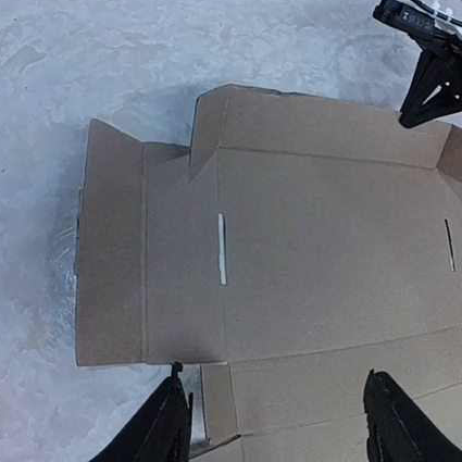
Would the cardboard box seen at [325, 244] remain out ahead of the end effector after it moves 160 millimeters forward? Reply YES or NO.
YES
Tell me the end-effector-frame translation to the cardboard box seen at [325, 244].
You'd move 5 centimeters right, 9 centimeters down and 22 centimeters forward.
